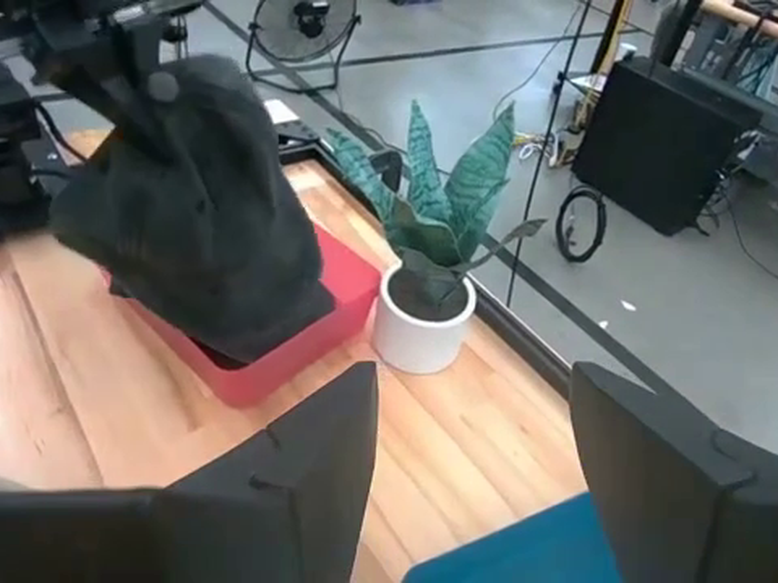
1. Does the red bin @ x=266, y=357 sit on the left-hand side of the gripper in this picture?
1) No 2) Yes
2
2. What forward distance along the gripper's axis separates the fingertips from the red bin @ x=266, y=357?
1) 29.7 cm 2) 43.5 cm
1
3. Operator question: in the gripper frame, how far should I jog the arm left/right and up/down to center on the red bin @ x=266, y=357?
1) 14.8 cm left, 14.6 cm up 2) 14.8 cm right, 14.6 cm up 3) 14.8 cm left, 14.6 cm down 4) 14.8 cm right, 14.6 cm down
3
